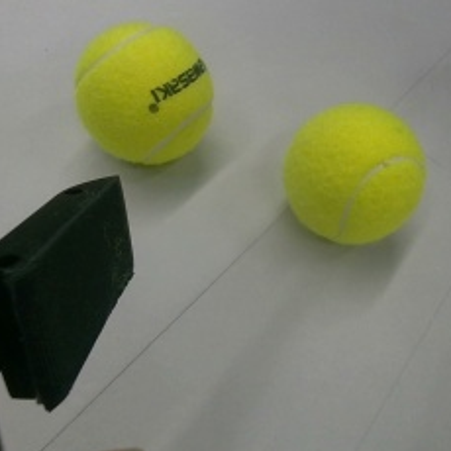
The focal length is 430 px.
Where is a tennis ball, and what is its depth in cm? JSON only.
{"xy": [144, 81], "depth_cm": 18.3}
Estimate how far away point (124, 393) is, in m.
0.163
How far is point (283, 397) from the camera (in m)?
0.173
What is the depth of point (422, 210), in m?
0.244
